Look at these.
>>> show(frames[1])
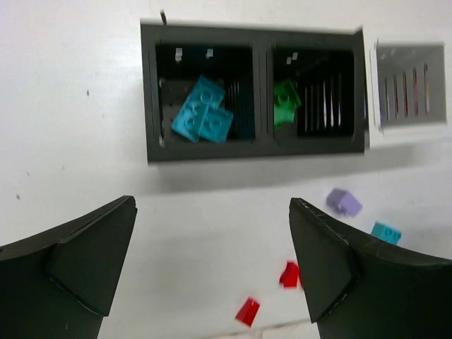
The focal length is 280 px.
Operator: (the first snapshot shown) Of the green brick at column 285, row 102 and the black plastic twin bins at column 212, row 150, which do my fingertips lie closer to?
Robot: the black plastic twin bins
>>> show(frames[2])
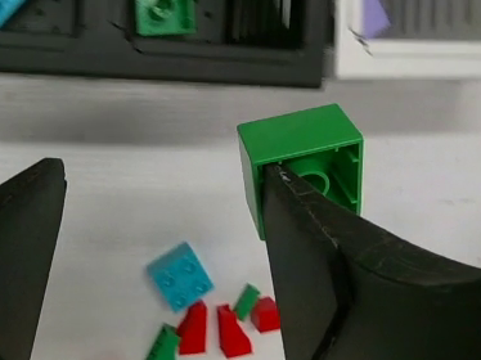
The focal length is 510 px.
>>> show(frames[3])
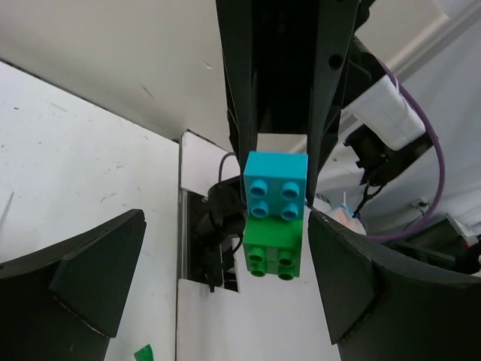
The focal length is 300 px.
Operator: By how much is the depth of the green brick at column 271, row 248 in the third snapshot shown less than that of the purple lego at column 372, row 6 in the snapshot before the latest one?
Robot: 14.2 centimetres
